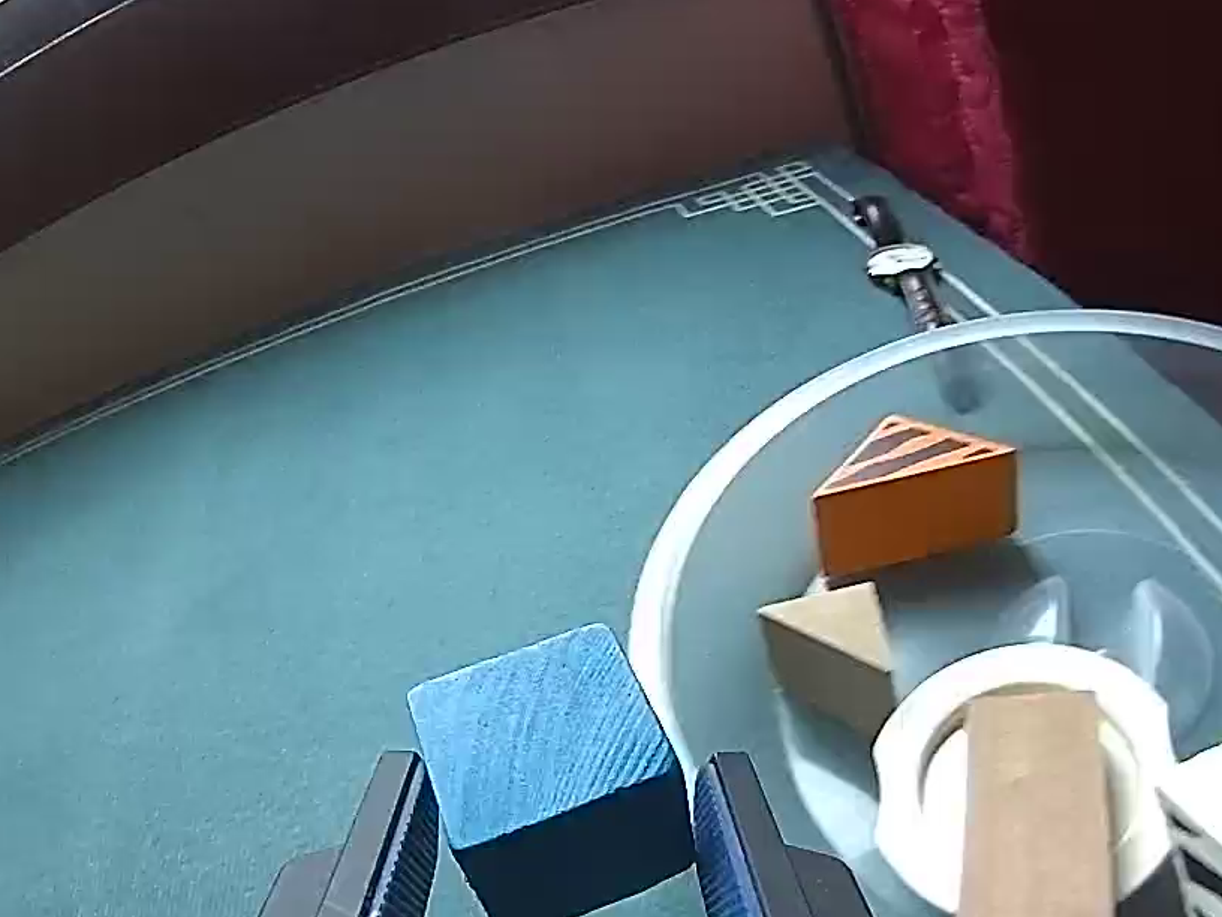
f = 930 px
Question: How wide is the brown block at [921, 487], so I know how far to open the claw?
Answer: Approximately 0.040 m

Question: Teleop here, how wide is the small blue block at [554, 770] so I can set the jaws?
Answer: Approximately 0.029 m

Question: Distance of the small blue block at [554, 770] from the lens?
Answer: Approximately 0.111 m

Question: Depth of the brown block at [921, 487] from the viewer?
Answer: Approximately 0.230 m

